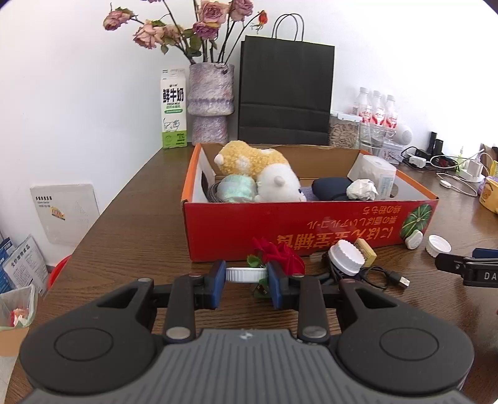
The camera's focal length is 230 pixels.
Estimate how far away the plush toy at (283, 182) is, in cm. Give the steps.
Physical span ≈ 5.3 cm
Edges: (256, 182), (299, 182)
Span in the image = 299 − 256 = 43 px
Distance from the camera = focal length × physical span ÷ span in the image = 230 × 5.3 ÷ 43 = 28.3 cm
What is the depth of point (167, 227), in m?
0.288
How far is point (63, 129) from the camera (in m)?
0.641
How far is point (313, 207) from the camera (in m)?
0.210
